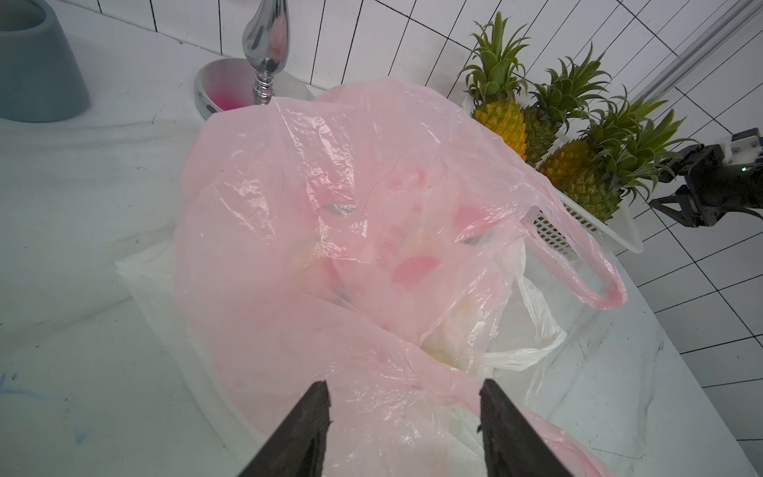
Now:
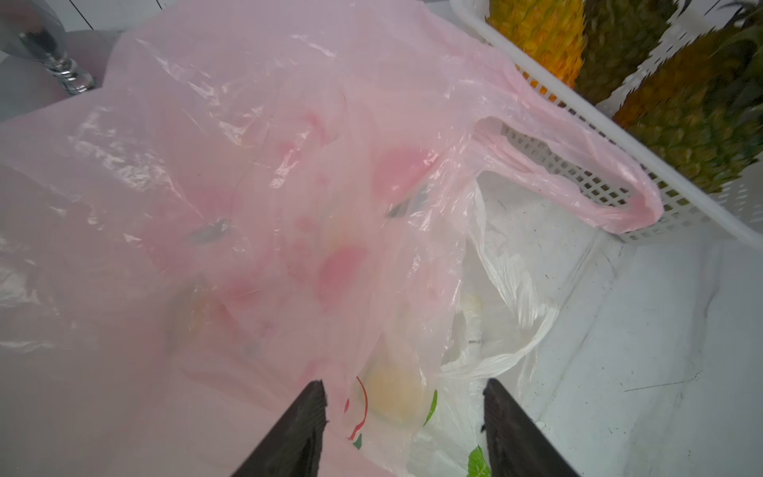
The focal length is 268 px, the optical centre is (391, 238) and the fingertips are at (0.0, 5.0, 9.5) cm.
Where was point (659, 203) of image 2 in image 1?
[624, 290]
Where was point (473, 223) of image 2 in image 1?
[519, 263]
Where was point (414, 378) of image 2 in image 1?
[463, 356]
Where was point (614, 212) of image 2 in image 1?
[596, 293]
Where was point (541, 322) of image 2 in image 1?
[557, 336]
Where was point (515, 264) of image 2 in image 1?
[540, 298]
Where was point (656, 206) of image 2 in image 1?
[623, 292]
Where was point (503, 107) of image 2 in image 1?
[545, 205]
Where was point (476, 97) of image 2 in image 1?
[532, 194]
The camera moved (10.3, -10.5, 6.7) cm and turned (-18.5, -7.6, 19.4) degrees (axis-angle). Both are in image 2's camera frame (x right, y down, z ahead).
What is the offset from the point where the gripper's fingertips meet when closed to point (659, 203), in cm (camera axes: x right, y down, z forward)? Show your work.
Match in image 1: (624, 290)
Lens distortion: small, but non-square pixels can throw off triangulation
Estimated depth ≈ 17.7 cm
Right of the camera = (x − centre x) × depth / focal length = (659 − 391) × 17.7 / 268 = 17.7 cm
Down from the camera = (y − centre y) × depth / focal length = (203 − 238) × 17.7 / 268 = -2.3 cm
From the fingertips = (right, down, depth) − fingertips = (17.7, -2.3, 17.7) − (0.0, 5.0, 9.5) = (17.7, -7.3, 8.2) cm
Between the fingers? no
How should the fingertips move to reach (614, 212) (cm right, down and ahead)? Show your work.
Match in image 1: (596, 293)
Lens distortion: small, but non-square pixels can throw off triangulation
Estimated depth ≈ 20.4 cm
Right of the camera = (x − centre x) × depth / focal length = (614 − 391) × 20.4 / 268 = 17.0 cm
Down from the camera = (y − centre y) × depth / focal length = (212 − 238) × 20.4 / 268 = -2.0 cm
From the fingertips = (right, down, depth) − fingertips = (17.0, -2.0, 20.4) − (0.0, 5.0, 9.5) = (17.0, -7.0, 10.9) cm
Between the fingers? no
